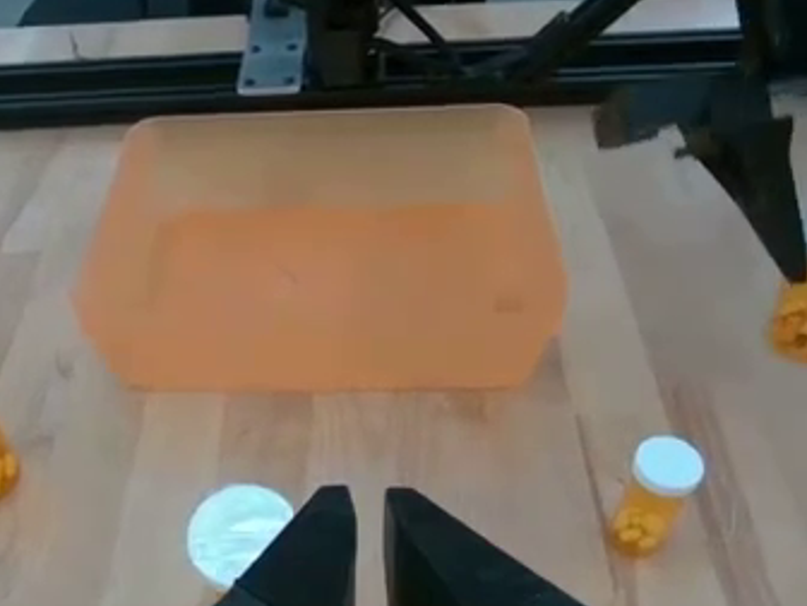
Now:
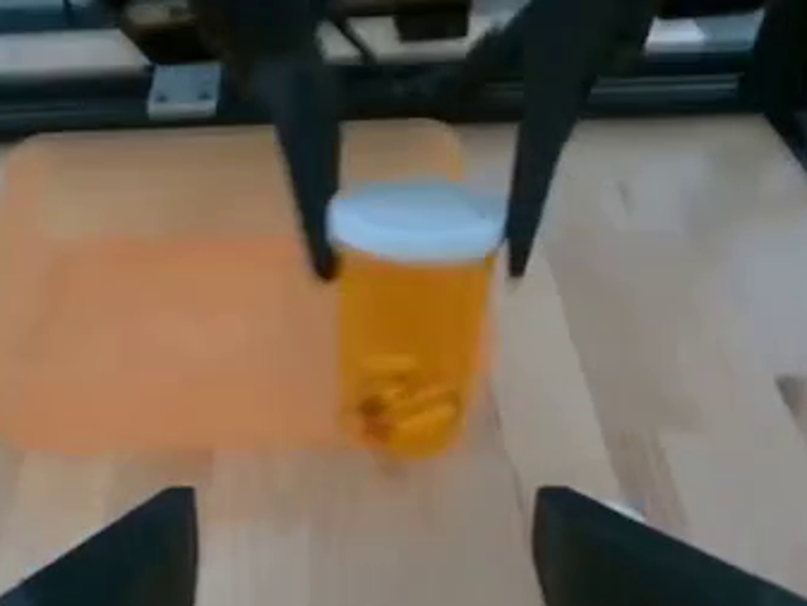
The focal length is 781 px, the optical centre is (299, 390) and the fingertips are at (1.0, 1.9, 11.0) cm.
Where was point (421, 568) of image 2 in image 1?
[496, 494]
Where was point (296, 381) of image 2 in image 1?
[390, 330]
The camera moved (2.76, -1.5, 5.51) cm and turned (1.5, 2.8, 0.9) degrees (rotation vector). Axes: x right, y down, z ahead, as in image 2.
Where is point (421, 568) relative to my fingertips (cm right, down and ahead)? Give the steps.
Same point in image 1: (496, 494)
Lens distortion: small
Without the rotation = (496, 494) rotated by (-1.5, -2.8, -0.9) degrees = (458, 511)
Shift in y = 511 - 568 = -57 px
Pixels from centre = 511 - 390 = 121 px
Depth = (focal length * move down - pixels from centre * move ahead) / shift = (781 * (-1.5) - 121 * 5.51) / (-57) = (-1171.5 - 666.71) / (-57) = -1838.21 / (-57) = 32.2 cm
Right of the camera = (x - centre x) * depth / focal length = (421 - 299) * 32.2 / 781 = 5.0 cm
Down from the camera = (y - centre y) * depth / focal length = (568 - 390) * 32.2 / 781 = 7.3 cm
Offset = (right, down, depth) - fingertips = (5.0, 7.3, 32.2) - (1.0, 1.9, 11.0) = (4.0, 5.4, 21.2) cm
Between the fingers? no
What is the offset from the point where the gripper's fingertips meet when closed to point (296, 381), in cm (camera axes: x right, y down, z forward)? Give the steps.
Same point in image 1: (390, 330)
Lens distortion: small
Without the rotation = (390, 330) rotated by (-1.5, -2.8, -0.9) degrees = (351, 350)
Shift in x = 351 - 296 = 55 px
Pixels from centre = 351 - 299 = 52 px
Depth = (focal length * move right - pixels from centre * move ahead) / shift = (781 * 2.76 - 52 * 5.51) / 55 = (2155.56 - 286.52) / 55 = 1869.04 / 55 = 34.0 cm
Right of the camera = (x - centre x) * depth / focal length = (296 - 299) * 34.0 / 781 = -0.1 cm
Down from the camera = (y - centre y) * depth / focal length = (381 - 390) * 34.0 / 781 = -0.4 cm
Offset = (right, down, depth) - fingertips = (-0.1, -0.4, 34.0) - (1.0, 1.9, 11.0) = (-1.1, -2.3, 23.0) cm
Between the fingers? no
